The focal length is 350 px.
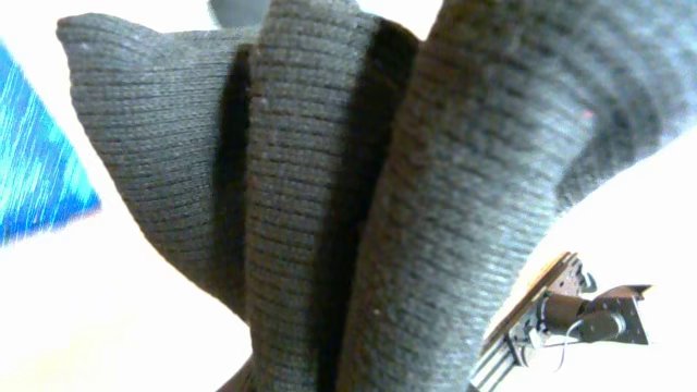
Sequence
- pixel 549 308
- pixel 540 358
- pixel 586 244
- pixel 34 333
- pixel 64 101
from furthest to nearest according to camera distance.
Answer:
1. pixel 586 244
2. pixel 540 358
3. pixel 549 308
4. pixel 64 101
5. pixel 34 333

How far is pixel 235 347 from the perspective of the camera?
356 millimetres

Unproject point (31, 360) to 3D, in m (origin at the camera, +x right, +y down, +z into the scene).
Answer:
(-0.254, 0.131, 0.279)

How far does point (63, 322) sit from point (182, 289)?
0.092 meters

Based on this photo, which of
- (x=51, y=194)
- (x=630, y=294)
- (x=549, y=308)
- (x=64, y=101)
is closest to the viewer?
(x=51, y=194)

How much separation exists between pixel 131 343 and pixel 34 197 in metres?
0.147

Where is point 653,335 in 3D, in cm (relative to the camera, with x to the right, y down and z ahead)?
(35.8, 16.3, 41.1)

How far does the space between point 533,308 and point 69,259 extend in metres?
0.586

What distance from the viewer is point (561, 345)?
583 millimetres

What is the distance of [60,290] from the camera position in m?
0.292

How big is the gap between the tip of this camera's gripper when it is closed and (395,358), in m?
0.039

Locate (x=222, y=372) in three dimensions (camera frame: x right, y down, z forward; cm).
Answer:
(-12.6, 17.4, 34.8)

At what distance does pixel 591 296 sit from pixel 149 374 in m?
0.729

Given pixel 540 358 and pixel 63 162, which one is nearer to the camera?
pixel 63 162

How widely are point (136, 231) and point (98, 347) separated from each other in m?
0.103

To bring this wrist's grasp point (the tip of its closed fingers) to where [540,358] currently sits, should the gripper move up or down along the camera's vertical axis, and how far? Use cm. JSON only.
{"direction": "down", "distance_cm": 22.7}

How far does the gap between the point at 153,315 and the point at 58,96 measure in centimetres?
20.9

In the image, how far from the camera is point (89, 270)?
11.92 inches

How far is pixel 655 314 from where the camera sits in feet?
1.354

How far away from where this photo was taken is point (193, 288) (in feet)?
1.123

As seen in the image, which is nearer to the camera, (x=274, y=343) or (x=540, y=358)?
(x=274, y=343)

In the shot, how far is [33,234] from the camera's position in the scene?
25.9 centimetres

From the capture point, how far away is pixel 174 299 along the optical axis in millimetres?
333

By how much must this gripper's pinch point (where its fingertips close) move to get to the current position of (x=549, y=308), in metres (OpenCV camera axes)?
(0.297, 0.132, 0.425)

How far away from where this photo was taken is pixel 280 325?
65 mm

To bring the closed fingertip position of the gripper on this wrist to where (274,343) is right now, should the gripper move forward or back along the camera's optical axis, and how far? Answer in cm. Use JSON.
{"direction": "back", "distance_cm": 2.8}
